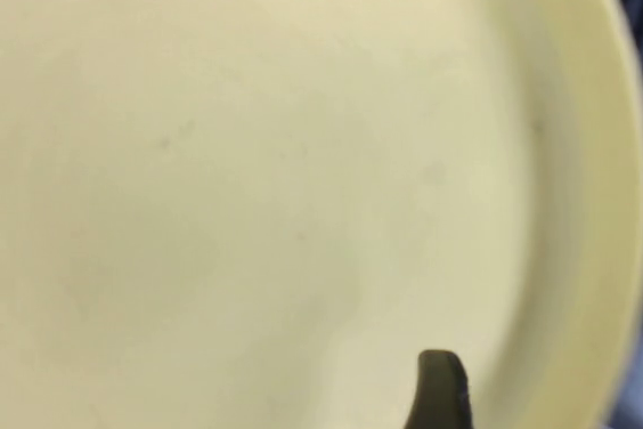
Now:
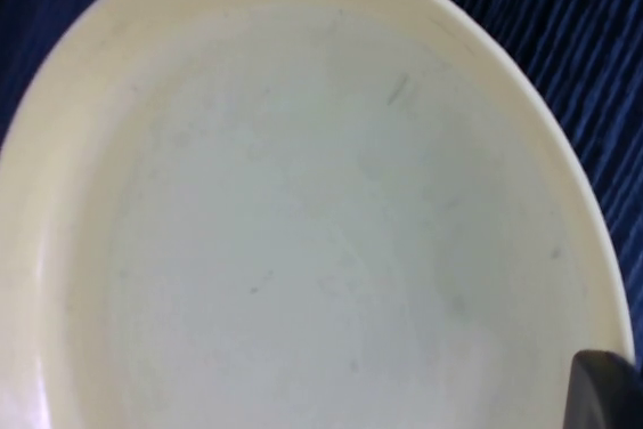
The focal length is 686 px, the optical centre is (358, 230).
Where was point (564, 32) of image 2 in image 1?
out of view
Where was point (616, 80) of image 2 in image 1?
out of view
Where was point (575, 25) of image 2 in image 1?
out of view
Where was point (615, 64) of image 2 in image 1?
out of view
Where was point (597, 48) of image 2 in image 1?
out of view
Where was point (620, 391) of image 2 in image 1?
on the gripper
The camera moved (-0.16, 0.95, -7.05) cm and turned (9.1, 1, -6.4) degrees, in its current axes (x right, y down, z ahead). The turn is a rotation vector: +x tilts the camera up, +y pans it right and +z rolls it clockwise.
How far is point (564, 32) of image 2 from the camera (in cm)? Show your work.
Same point in image 1: out of view, so can't triangulate
Depth by eye ≈ 21.3 cm
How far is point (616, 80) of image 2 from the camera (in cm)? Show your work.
Same point in image 1: out of view, so can't triangulate
Depth by eye ≈ 21.1 cm
